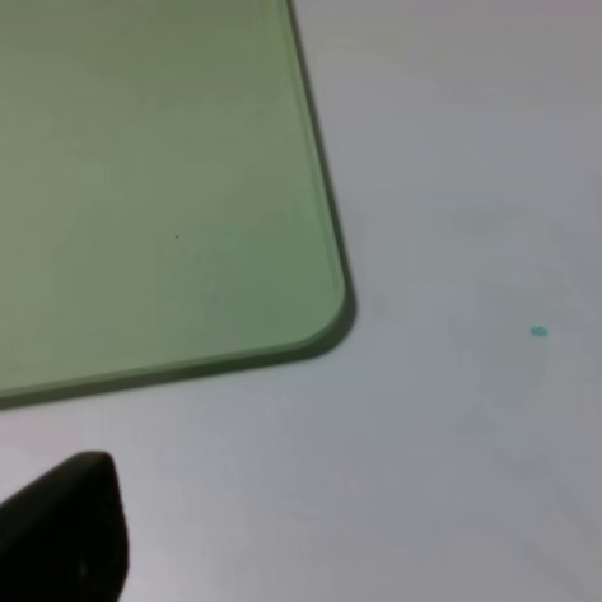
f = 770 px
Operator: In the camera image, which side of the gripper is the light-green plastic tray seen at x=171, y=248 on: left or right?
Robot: Left.
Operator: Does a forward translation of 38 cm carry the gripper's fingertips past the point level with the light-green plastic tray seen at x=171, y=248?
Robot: Yes.
